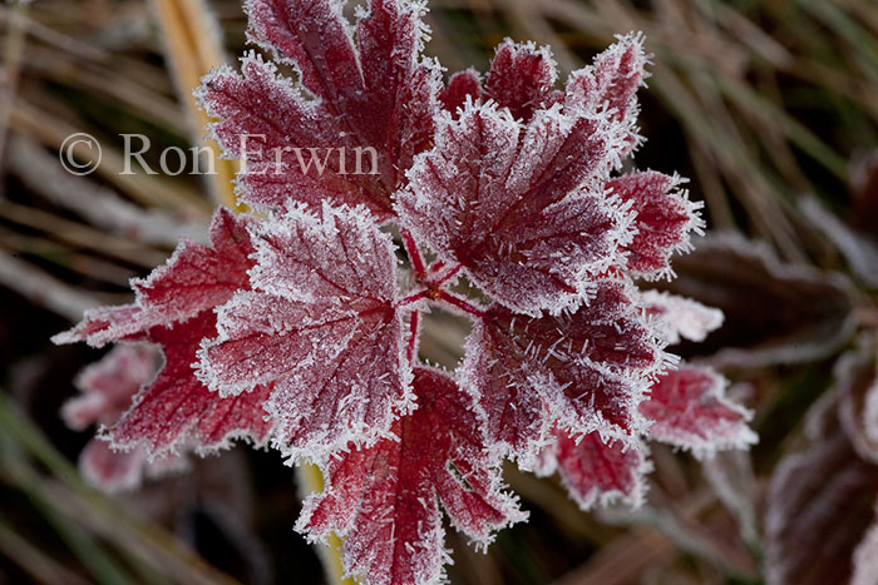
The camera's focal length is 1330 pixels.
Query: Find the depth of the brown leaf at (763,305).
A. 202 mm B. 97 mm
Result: A
